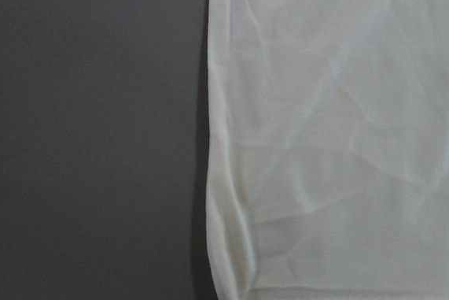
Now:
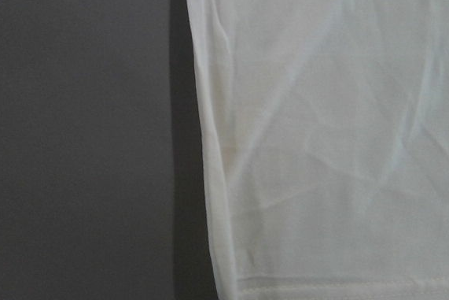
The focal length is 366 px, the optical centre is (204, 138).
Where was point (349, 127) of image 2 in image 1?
[398, 125]
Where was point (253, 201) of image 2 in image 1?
[293, 205]
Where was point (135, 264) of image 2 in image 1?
[166, 271]
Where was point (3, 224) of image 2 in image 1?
[27, 227]
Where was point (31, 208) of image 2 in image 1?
[57, 210]
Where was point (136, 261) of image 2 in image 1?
[167, 268]
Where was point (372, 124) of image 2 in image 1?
[423, 122]
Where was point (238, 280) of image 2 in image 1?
[277, 291]
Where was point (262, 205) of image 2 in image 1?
[303, 210]
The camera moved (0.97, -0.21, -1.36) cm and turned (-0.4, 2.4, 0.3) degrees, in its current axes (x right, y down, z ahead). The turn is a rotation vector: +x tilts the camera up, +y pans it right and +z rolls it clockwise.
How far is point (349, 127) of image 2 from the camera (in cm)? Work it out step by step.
Same point in image 1: (398, 125)
Lens distortion: small
Without the rotation = (398, 125) rotated by (0.4, -2.4, -0.3) degrees = (379, 122)
Disparity in x = 379 - 349 = 30 px
Pixels from centre = 379 - 204 = 175 px
Depth = (focal length * move right - pixels from centre * move ahead) / disparity = (366 * 0.97 - 175 * (-1.36)) / 30 = (355.02 - (-238)) / 30 = 593.02 / 30 = 19.8 cm
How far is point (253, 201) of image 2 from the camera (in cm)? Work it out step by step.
Same point in image 1: (293, 205)
Lens distortion: small
Without the rotation = (293, 205) rotated by (0.4, -2.4, -0.3) degrees = (277, 201)
Disparity in x = 277 - 253 = 24 px
Pixels from centre = 277 - 204 = 73 px
Depth = (focal length * move right - pixels from centre * move ahead) / disparity = (366 * 0.97 - 73 * (-1.36)) / 24 = (355.02 - (-99.28)) / 24 = 454.3 / 24 = 18.9 cm
